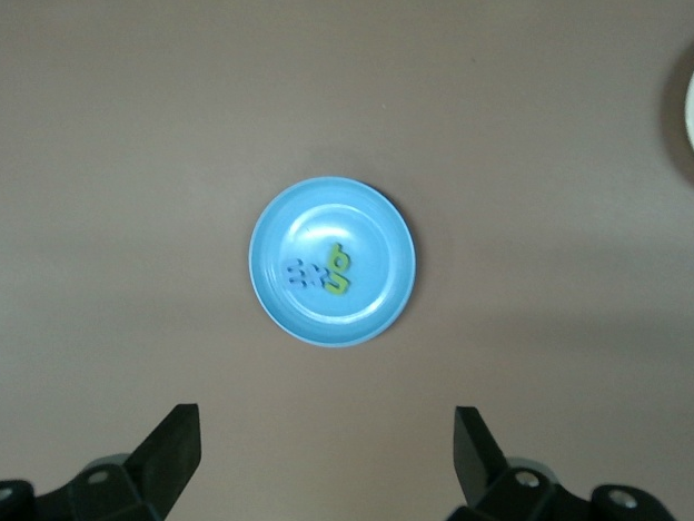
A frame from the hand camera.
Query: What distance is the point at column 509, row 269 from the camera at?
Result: 49.3 centimeters.
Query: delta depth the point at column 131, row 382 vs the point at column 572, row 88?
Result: 13.5 centimeters.
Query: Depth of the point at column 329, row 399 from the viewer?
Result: 54.8 centimeters.
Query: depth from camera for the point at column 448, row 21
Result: 48.4 centimeters.
